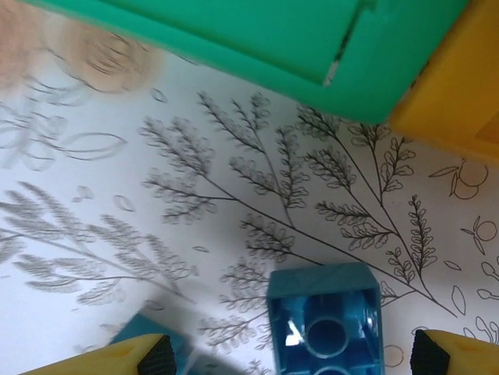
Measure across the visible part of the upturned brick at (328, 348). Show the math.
Physical size ≈ 3.3 cm
Opposite edges: (274, 352), (381, 346)
Apparent size = √((381 - 274)² + (352 - 346)²) = 107 px
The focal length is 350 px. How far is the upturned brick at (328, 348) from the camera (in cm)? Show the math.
Distance = focal length × physical size / apparent size = 350 × 3.3 / 107 = 10.8 cm
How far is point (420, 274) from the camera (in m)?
0.12
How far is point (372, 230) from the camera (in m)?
0.12
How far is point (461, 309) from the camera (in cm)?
12.2
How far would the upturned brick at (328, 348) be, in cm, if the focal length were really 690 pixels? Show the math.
Distance = focal length × physical size / apparent size = 690 × 3.3 / 107 = 21.3 cm
